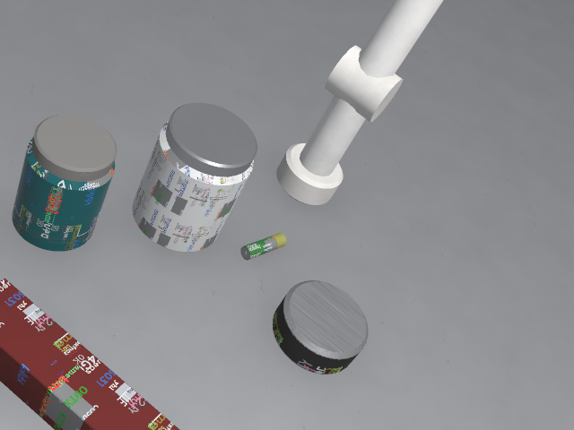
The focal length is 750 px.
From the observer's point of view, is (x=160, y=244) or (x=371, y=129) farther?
(x=371, y=129)

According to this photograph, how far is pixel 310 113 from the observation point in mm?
944

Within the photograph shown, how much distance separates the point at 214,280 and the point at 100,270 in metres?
0.106

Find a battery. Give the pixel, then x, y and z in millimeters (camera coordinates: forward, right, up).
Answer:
(263, 245), at (734, -23, -30)

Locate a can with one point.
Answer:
(319, 327)

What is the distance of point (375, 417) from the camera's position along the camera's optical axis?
2.187 feet

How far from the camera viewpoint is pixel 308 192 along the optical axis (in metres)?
0.806

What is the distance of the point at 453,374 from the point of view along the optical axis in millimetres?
741

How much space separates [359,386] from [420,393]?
6.6 cm

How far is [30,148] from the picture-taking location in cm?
59.6

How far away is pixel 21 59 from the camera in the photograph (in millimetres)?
795

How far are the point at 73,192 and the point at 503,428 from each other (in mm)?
458

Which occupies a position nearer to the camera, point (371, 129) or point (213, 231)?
point (213, 231)

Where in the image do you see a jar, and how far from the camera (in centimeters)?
(64,182), 58.6 centimeters

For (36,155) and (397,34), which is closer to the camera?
(36,155)

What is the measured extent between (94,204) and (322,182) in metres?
0.272

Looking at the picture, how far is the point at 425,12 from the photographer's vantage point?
68.2 centimetres

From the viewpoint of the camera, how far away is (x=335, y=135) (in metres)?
0.769

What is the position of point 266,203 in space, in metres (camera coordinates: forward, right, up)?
(0.798, -0.022, 0.012)

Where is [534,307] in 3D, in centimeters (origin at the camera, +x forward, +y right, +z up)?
(86.4, 28.7, -10.7)
